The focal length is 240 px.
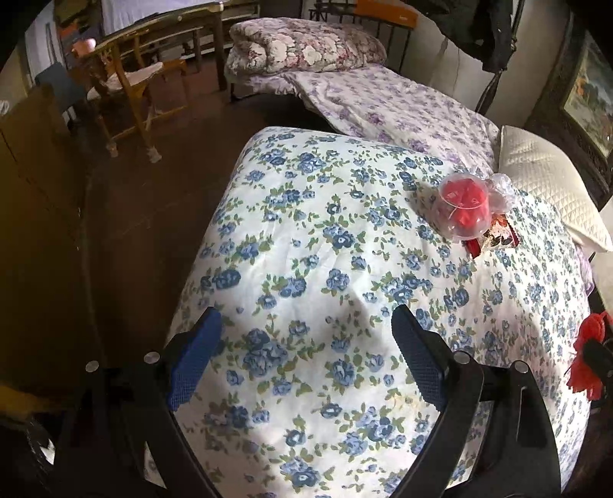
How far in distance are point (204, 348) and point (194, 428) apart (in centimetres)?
6.4

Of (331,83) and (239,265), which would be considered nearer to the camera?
(239,265)

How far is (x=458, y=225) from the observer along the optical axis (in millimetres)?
156

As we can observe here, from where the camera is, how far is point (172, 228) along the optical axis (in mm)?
792

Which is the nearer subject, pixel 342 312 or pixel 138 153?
pixel 342 312

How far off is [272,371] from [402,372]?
3.00 inches

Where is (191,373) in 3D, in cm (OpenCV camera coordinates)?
(-4.4, 4.9, 7.4)

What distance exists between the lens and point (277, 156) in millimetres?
203

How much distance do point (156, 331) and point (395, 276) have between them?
0.754 meters

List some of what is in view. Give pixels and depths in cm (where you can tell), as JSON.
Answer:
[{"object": "purple-flowered blanket", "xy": [402, 111]}, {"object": "crumpled clear bag", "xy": [502, 192]}, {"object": "red snack wrapper", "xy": [496, 238], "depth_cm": 15.3}, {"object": "folded floral quilt", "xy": [303, 46], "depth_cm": 75.1}, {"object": "white quilted pillow", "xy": [544, 184]}]

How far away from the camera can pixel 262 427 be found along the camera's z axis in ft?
0.326

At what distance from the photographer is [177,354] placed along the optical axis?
70 millimetres

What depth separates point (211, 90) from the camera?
1.411m

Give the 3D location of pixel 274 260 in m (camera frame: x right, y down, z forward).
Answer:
(-0.021, 0.009, 0.152)

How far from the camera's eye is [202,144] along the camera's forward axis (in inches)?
40.84

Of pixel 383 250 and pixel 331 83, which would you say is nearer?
pixel 383 250

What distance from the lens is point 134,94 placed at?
2.104ft

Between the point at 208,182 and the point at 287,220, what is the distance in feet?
2.878
